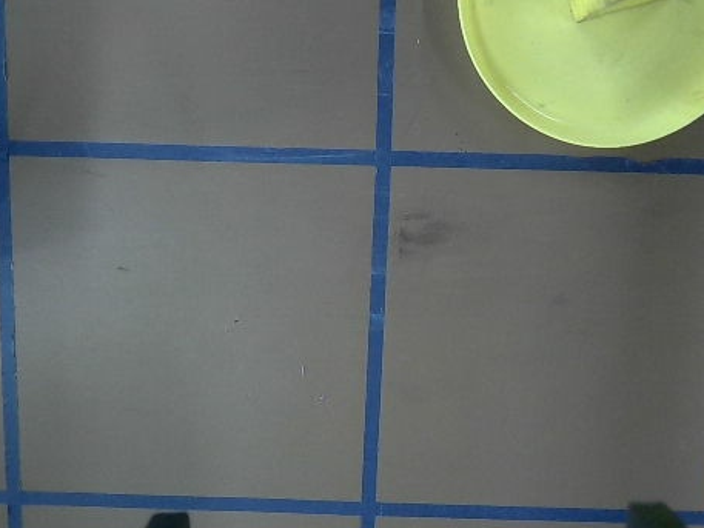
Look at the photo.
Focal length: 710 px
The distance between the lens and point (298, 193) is eighteen inches.
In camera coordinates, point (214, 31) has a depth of seventeen inches.
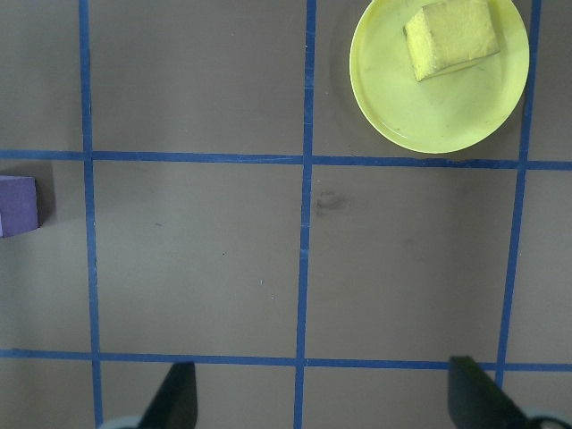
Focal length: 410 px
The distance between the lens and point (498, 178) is eighteen inches.
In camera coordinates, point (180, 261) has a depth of nineteen inches.
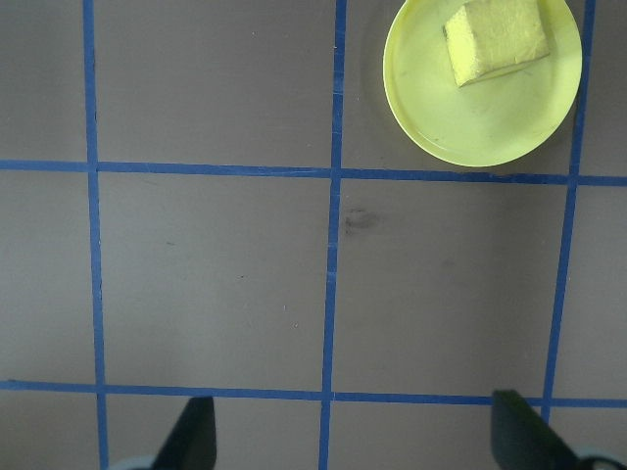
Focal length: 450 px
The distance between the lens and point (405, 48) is seventeen inches.
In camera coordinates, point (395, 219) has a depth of eighteen inches.
